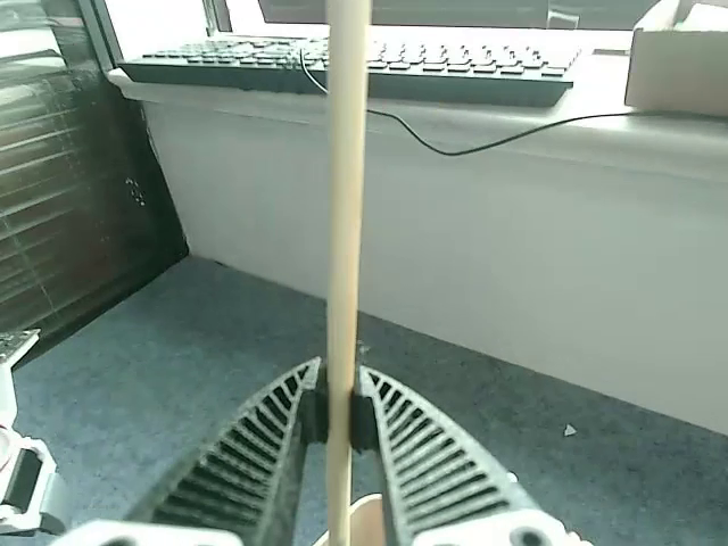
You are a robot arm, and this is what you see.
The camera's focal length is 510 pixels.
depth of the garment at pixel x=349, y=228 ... not in the image
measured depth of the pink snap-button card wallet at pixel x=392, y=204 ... not in view
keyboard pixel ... x=454, y=68
